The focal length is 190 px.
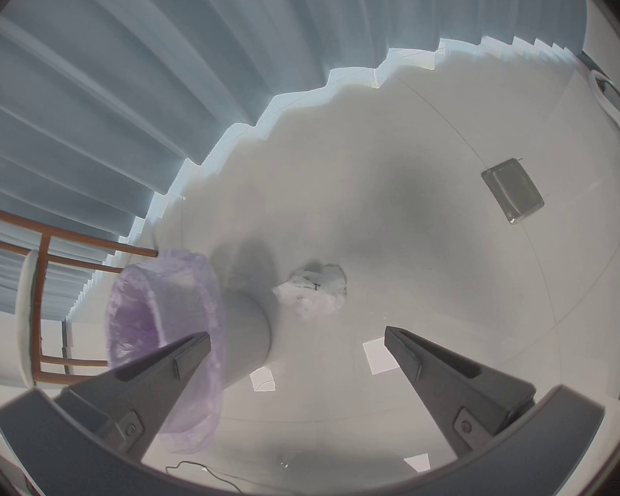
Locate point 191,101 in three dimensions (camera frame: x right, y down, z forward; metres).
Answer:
(-0.334, -0.417, 0.393)

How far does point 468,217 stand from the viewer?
27.9 cm

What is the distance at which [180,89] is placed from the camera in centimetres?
34.6

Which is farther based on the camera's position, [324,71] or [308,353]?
[324,71]

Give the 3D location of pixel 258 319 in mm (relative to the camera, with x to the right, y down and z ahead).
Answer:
(-98, 139, 347)

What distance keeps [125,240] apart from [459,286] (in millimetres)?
1235

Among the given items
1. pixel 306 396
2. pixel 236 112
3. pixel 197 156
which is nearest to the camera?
pixel 306 396

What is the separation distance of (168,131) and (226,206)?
10.95 inches

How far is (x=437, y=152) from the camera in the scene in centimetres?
32.0

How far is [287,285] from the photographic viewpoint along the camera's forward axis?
10.58 inches

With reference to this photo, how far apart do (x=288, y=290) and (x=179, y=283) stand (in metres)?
0.15

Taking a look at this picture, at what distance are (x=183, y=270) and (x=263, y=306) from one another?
207 millimetres

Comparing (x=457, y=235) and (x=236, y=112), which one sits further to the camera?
(x=236, y=112)

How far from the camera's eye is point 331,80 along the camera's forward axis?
1.516 ft

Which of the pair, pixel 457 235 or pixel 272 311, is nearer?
pixel 457 235

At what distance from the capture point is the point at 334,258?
352mm

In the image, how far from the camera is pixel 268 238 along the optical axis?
0.41m

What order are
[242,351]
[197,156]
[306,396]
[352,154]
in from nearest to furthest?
[242,351] < [306,396] < [352,154] < [197,156]

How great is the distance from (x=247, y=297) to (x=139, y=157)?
0.58 m

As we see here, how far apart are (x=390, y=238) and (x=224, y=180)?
1.588 ft

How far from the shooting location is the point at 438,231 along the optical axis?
0.29 m

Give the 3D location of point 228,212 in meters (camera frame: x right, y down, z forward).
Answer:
(-0.222, -0.095, 0.481)

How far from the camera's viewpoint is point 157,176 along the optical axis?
0.52 meters
